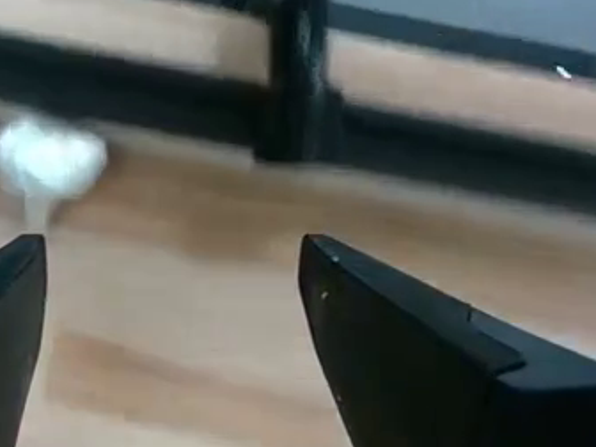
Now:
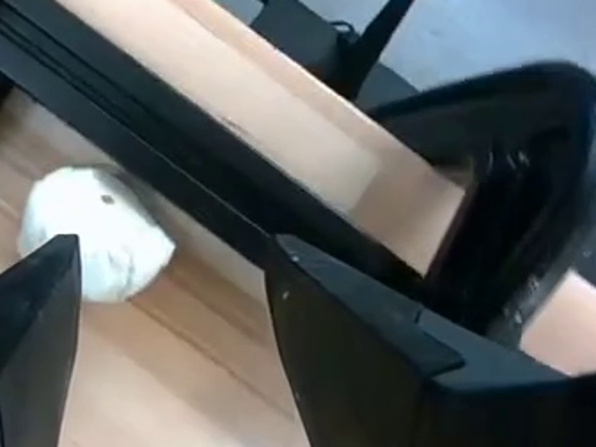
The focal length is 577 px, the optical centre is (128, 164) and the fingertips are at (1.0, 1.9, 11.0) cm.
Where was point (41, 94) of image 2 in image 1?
out of view
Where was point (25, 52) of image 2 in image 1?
out of view
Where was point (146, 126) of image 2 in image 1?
[55, 78]
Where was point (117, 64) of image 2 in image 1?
[18, 48]
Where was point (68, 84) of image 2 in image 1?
out of view
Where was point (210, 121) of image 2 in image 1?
[96, 57]
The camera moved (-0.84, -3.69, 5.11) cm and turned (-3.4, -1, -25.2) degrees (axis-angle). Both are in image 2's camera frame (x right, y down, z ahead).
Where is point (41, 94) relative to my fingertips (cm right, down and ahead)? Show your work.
Match in image 1: out of view, so can't triangulate
Depth: about 12.3 cm
Right of the camera = (x - centre x) * depth / focal length = (41 - 128) * 12.3 / 577 = -1.9 cm
Down from the camera = (y - centre y) * depth / focal length = (94 - 164) * 12.3 / 577 = -1.5 cm
From the fingertips = (right, down, depth) - fingertips = (-1.9, -1.5, 12.3) - (1.0, 1.9, 11.0) = (-2.9, -3.4, 1.3) cm
Between the fingers? no
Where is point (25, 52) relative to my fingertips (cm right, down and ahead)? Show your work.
Match in image 1: out of view, so can't triangulate
Depth: about 12.4 cm
Right of the camera = (x - centre x) * depth / focal length = (25 - 128) * 12.4 / 577 = -2.2 cm
Down from the camera = (y - centre y) * depth / focal length = (52 - 164) * 12.4 / 577 = -2.4 cm
From the fingertips = (right, down, depth) - fingertips = (-2.2, -2.4, 12.4) - (1.0, 1.9, 11.0) = (-3.2, -4.3, 1.4) cm
Between the fingers? no
